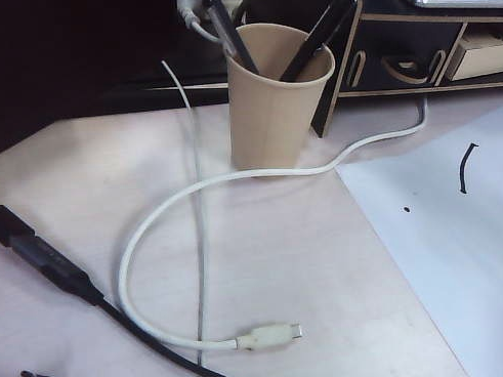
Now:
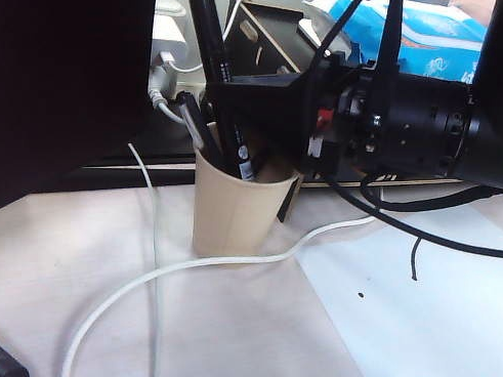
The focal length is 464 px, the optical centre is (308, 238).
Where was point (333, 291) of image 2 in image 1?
[374, 202]
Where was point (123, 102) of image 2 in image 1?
[153, 15]
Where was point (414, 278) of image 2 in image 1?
[463, 191]
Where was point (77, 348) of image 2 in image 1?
[131, 256]
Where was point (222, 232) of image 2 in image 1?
[260, 144]
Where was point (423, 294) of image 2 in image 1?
[469, 203]
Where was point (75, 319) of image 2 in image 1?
[127, 230]
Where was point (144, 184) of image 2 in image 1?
[183, 104]
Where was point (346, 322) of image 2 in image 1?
[388, 231]
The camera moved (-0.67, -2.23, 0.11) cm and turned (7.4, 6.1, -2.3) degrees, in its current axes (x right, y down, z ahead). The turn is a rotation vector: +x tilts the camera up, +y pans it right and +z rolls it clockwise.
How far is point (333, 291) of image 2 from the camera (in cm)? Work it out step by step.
Match in image 1: (374, 202)
Lens distortion: small
With the camera's turn undone = (374, 202) rotated by (-7.4, -6.1, 2.3) degrees = (324, 264)
Parallax in y = 264 - 291 = -27 px
Pixels from centre = 264 - 238 = 26 px
Depth = (focal length × move down - pixels from centre × move ahead) / parallax = (464 × (-2.23) - 26 × 0.11) / (-27) = (-1034.72 - 2.86) / (-27) = -1037.58 / (-27) = 38.4 cm
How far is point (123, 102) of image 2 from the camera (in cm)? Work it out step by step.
Match in image 1: (153, 15)
Lens distortion: small
With the camera's turn undone = (153, 15) rotated by (-7.4, -6.1, 2.3) degrees = (114, 71)
Parallax in y = 71 - 102 = -31 px
Pixels from centre = 71 - 238 = -167 px
Depth = (focal length × move down - pixels from centre × move ahead) / parallax = (464 × (-2.23) - (-167) × 0.11) / (-31) = (-1034.72 - (-18.37)) / (-31) = -1016.35 / (-31) = 32.8 cm
